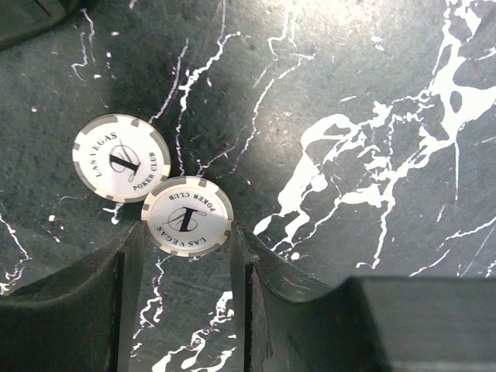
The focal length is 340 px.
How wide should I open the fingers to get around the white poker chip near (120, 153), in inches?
1.5
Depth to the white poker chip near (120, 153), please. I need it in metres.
0.138
